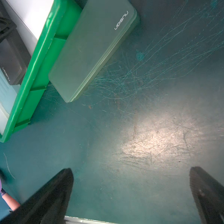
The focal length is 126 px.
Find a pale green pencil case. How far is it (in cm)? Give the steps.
Location: (92, 50)
Opposite edges: (72, 31), (108, 60)
Span in the image = sqrt((108 - 72)^2 + (60 - 31)^2) = 46 px
Real span: about 7.5 cm
Depth = focal length * real span / span in the image = 126 * 7.5 / 46 = 20.5 cm
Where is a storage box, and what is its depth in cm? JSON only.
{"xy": [42, 63], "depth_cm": 22.5}
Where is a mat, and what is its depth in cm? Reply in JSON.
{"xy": [202, 97], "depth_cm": 18.3}
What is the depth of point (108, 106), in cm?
24.4
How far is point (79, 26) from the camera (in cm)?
19.9
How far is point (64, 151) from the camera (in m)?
0.327
